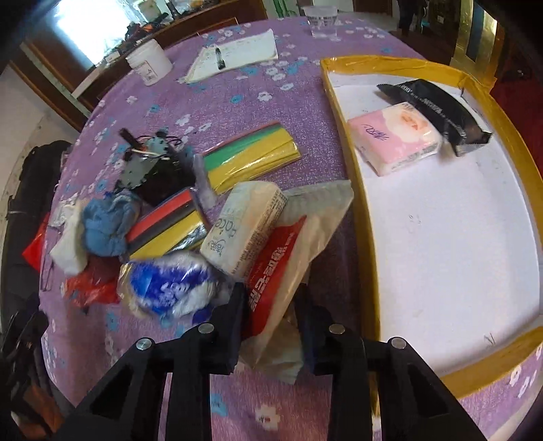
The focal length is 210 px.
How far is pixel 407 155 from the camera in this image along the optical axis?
123 millimetres

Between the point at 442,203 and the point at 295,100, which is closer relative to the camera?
the point at 442,203

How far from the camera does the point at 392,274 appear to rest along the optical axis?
0.125m

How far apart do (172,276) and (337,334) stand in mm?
112

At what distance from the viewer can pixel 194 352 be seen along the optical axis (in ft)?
0.206

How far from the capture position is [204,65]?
0.296 meters

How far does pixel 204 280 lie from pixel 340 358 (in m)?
0.103

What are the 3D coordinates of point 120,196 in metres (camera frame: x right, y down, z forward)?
(-0.129, -0.033, 0.148)

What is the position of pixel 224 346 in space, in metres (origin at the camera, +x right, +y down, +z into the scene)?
(-0.017, 0.044, 0.072)

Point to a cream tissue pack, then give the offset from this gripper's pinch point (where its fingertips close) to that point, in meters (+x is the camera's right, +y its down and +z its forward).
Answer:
(244, 223), offset (-0.015, -0.043, -0.003)

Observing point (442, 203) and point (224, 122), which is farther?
point (224, 122)

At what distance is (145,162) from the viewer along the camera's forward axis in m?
0.149

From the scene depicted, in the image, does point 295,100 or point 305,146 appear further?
point 295,100

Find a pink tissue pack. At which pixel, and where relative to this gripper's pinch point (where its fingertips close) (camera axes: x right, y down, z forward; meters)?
(397, 135), offset (0.102, -0.115, -0.001)

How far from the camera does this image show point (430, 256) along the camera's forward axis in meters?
0.119

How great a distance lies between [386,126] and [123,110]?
53.5 cm

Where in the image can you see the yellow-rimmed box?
[343,112]

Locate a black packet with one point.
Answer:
(437, 108)

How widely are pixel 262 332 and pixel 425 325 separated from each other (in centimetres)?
11.5

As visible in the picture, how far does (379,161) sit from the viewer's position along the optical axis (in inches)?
5.23

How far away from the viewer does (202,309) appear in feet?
0.467
